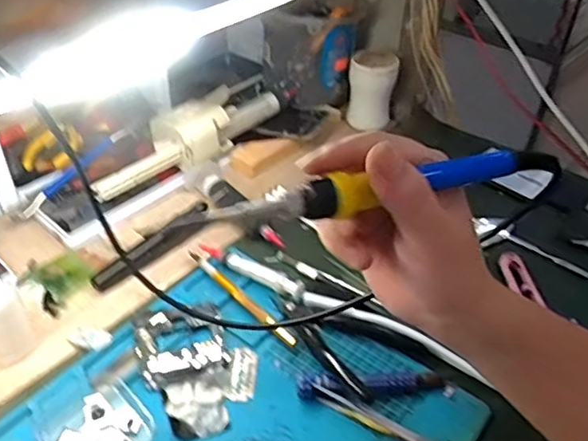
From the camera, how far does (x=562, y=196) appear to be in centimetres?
59.0

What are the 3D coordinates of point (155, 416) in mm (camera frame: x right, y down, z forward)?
(-96, 134, 406)

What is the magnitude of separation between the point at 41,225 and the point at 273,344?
26.3cm

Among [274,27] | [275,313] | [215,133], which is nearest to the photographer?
[275,313]

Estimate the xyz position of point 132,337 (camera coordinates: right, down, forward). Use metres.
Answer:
(-0.124, 0.090, 0.450)

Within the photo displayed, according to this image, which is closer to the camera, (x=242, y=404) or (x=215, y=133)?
(x=242, y=404)

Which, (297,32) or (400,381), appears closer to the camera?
(400,381)

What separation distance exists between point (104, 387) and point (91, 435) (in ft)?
0.12

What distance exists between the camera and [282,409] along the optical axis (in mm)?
419

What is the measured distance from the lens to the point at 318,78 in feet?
2.24

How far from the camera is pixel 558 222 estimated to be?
565 mm

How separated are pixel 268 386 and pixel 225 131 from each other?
28.7 centimetres

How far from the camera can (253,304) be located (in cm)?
47.9

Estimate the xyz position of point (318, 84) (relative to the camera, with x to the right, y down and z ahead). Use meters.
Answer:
(0.029, -0.161, 0.689)

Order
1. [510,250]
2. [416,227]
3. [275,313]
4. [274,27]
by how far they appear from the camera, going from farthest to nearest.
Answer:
[274,27] > [510,250] > [275,313] > [416,227]

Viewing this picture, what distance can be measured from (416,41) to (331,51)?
0.326 ft

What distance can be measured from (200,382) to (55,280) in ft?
0.56

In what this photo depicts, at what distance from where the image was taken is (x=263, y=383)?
1.423 feet

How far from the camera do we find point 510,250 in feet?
1.75

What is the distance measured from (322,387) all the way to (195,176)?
272 mm

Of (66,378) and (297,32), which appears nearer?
(66,378)

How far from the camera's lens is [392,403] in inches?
16.65

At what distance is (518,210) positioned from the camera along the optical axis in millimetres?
576
